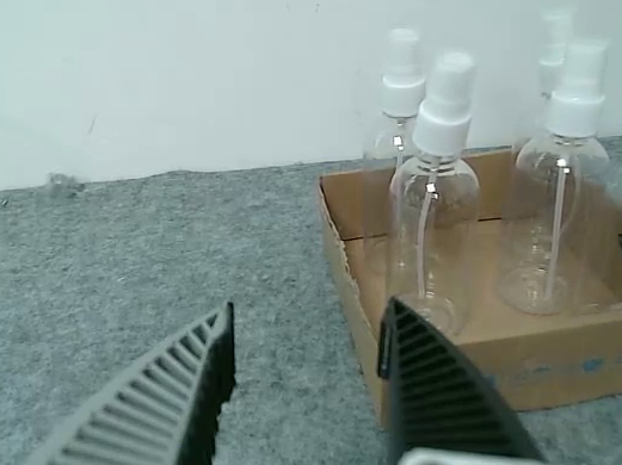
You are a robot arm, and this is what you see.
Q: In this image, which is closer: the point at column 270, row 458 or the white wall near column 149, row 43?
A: The point at column 270, row 458
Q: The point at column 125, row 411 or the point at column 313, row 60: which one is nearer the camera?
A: The point at column 125, row 411
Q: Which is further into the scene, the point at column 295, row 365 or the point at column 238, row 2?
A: The point at column 238, row 2
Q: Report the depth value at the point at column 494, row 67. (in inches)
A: 18.6 inches
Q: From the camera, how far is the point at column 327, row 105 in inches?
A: 19.1 inches
